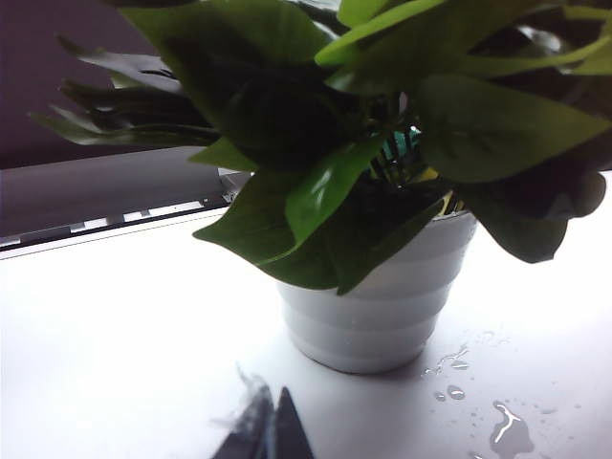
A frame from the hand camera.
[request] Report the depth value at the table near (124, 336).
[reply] 34.3 cm
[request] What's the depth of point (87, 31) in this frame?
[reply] 49.2 cm
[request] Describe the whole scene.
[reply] A leafy green plant in a white ridged pot stands on a bright white surface. Drops and small puddles of clear liquid lie on the surface to the right of the pot. Dark, blurry gripper tips show at the bottom edge, and the background at the upper left is dark.
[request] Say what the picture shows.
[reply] The picture shows a potted green plant on a white surface with some clear liquid spilled nearby.
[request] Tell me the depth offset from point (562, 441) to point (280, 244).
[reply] -9.7 cm
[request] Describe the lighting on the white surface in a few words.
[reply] Very bright and overexposed
